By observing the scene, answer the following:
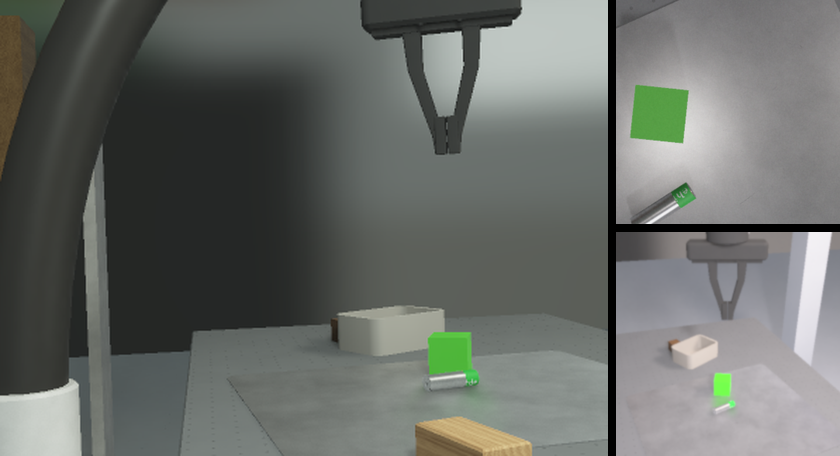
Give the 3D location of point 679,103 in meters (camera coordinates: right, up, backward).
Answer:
(-0.033, 0.006, -0.314)

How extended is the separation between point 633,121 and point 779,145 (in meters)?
0.115

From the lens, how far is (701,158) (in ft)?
1.160

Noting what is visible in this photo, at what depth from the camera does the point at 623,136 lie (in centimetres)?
34.7

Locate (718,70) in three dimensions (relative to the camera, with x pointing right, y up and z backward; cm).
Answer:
(-0.8, 3.1, -35.4)

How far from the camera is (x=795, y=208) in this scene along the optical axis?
1.186 feet

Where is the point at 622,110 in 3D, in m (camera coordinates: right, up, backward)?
(-0.080, 0.001, -0.347)

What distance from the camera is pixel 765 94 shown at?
35.8 centimetres

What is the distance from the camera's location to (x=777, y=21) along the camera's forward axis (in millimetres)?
357

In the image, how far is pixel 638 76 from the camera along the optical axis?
1.140 feet

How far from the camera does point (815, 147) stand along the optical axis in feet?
1.188

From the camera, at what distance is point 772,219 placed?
360 millimetres

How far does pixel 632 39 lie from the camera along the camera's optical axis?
0.346 metres
